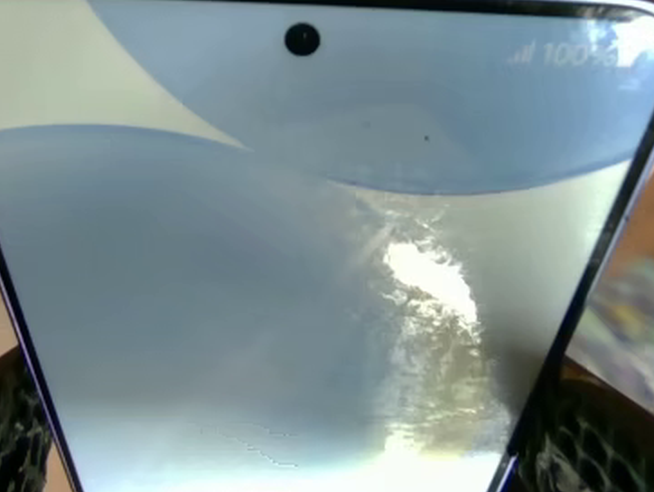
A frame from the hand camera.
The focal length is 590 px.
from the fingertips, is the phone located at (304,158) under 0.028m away No.
